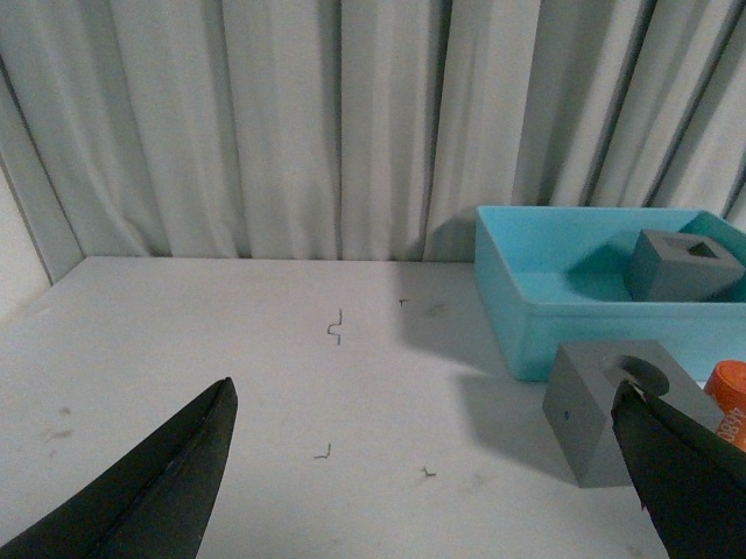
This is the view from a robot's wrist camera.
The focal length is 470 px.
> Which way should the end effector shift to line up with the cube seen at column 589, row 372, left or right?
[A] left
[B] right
B
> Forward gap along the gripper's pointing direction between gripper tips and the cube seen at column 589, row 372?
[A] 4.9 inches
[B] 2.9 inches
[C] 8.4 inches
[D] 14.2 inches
C
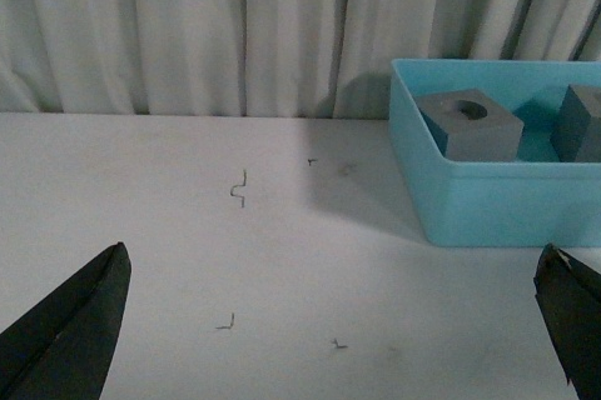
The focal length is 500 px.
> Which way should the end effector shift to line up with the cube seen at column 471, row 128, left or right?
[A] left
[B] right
B
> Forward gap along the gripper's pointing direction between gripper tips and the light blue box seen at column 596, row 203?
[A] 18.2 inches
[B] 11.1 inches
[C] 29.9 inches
B
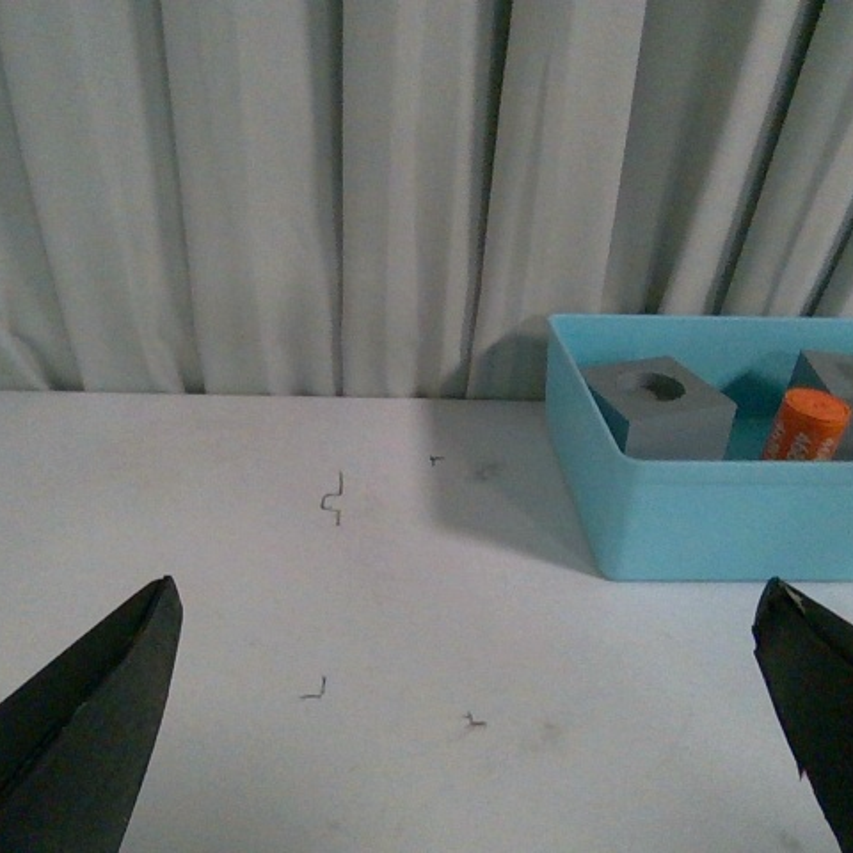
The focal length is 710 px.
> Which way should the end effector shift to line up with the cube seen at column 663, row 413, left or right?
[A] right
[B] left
A
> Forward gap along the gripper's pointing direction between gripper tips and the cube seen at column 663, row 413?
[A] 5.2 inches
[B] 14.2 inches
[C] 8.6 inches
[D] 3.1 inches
B
